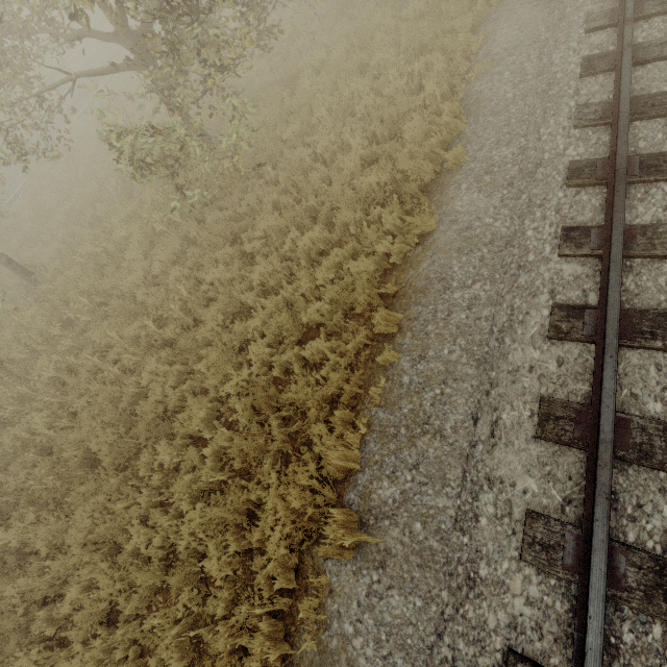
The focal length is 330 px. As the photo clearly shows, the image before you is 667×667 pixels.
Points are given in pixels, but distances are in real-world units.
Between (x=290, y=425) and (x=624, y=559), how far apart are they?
382 centimetres

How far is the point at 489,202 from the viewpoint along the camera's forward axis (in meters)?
4.68

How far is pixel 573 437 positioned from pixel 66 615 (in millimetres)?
7461

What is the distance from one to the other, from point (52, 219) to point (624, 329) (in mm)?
16107

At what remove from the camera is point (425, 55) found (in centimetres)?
677

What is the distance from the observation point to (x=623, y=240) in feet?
11.1

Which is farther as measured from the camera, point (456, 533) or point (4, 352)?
point (4, 352)

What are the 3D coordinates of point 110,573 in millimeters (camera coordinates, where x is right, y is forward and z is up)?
(-3028, 4539, -3270)

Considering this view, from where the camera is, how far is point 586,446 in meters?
2.94

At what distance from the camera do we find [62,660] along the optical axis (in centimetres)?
431

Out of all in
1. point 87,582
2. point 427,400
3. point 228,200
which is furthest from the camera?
point 228,200

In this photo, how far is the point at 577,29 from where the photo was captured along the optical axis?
5223 mm

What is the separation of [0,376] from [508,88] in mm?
13159

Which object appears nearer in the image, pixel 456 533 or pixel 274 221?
pixel 456 533

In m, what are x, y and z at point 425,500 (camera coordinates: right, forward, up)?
(0.95, 3.43, -1.72)

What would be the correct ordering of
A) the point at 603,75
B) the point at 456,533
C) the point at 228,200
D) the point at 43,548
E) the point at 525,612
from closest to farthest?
the point at 525,612 < the point at 456,533 < the point at 603,75 < the point at 43,548 < the point at 228,200

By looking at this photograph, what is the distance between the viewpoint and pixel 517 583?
2.78 metres

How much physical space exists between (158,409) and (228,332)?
1777 mm

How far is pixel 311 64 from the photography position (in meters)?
9.38

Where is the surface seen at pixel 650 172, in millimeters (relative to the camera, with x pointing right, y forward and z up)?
(3567, 3748, 1810)

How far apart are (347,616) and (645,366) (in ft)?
12.1

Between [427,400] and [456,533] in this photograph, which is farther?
[427,400]

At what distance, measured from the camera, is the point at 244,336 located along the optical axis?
6.02 metres
